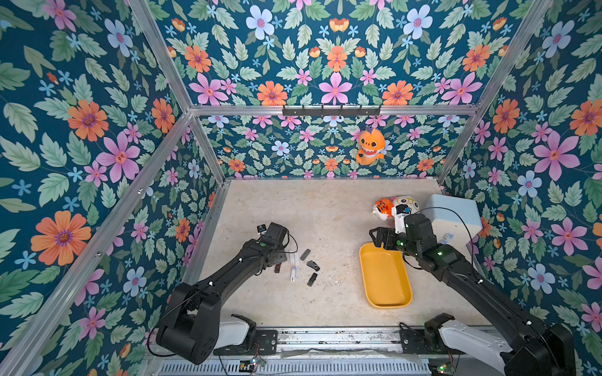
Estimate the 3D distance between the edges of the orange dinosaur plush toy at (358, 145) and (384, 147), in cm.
10.9
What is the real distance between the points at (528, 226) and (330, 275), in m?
0.696
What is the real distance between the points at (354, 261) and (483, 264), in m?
0.542
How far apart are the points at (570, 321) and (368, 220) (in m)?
0.673
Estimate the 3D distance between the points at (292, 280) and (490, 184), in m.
0.872
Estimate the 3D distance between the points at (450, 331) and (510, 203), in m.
0.525
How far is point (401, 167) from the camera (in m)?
1.219
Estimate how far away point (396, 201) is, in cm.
104.7
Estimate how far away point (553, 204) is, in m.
0.678
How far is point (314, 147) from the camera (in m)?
1.117
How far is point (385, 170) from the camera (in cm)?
123.6
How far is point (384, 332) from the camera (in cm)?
78.0
